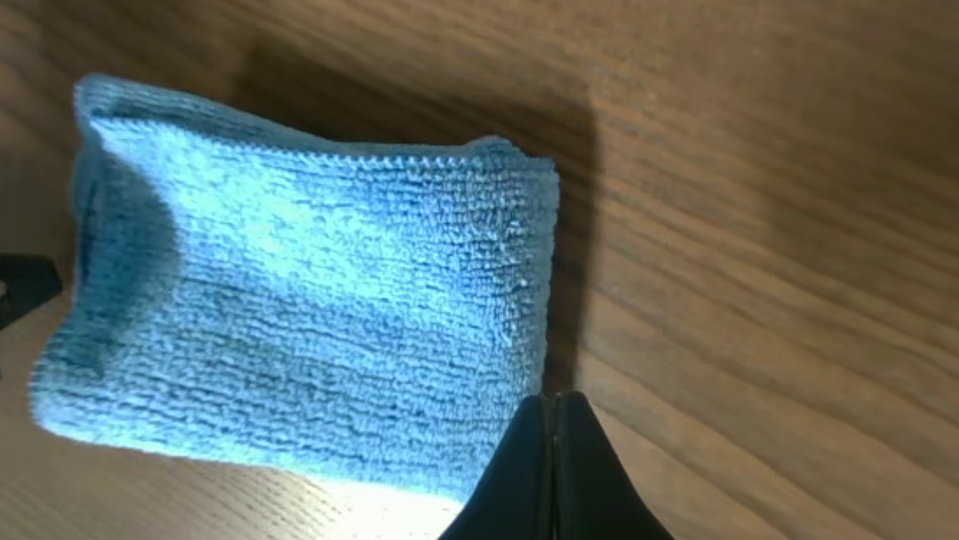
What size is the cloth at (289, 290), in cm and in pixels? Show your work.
Physical span ≈ 14.5 cm
Edges: (77, 257), (543, 330)
Span in pixels = √((543 − 77)² + (330 − 257)²) = 472 px
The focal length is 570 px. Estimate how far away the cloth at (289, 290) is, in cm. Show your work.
Depth = focal length × physical span / span in pixels = 570 × 14.5 / 472 = 17.5 cm
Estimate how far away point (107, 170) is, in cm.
16.6
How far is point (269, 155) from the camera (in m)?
0.148
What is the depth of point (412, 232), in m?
0.149
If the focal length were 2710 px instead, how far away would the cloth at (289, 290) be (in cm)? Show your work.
Depth = focal length × physical span / span in pixels = 2710 × 14.5 / 472 = 83.3 cm
